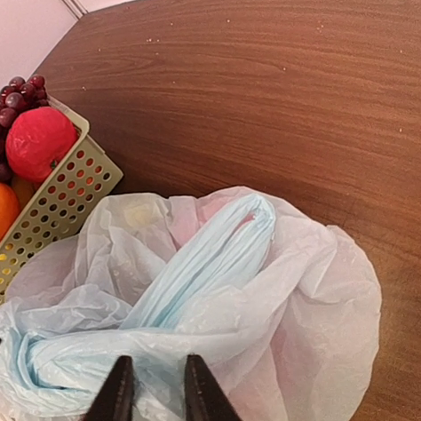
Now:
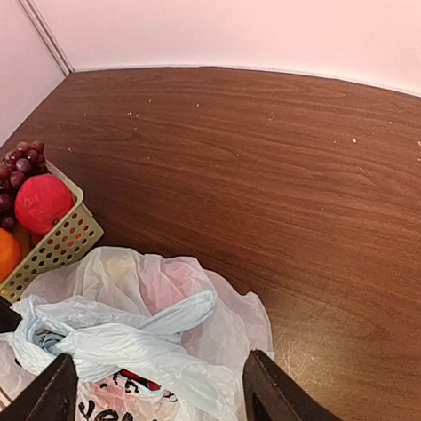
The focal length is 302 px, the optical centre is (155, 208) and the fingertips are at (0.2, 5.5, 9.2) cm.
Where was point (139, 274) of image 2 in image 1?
[167, 227]
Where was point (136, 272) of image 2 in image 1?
[163, 223]
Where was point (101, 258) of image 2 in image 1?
[111, 210]
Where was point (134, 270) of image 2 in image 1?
[161, 221]
